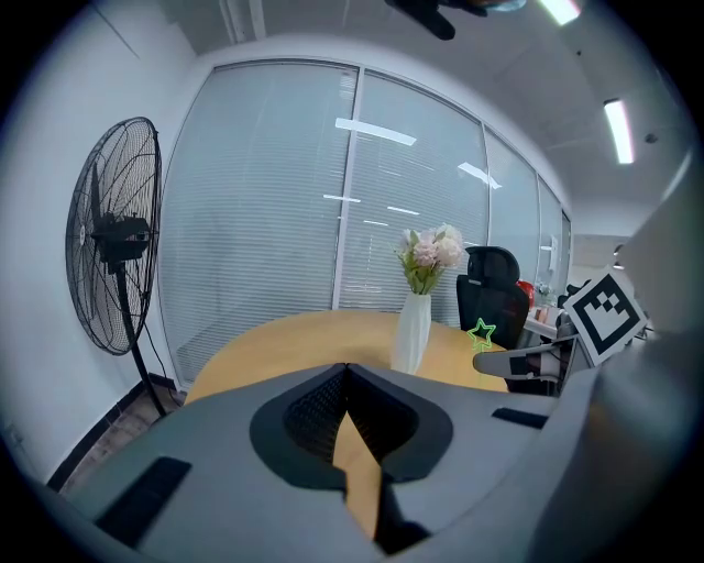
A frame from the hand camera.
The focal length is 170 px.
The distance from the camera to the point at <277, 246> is 0.794 m.
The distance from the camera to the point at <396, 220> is 0.896 m.
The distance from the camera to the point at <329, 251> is 0.850 m.
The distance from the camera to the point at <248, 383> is 0.277 m.
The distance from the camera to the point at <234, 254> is 0.753 m.
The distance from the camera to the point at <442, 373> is 0.380 m.
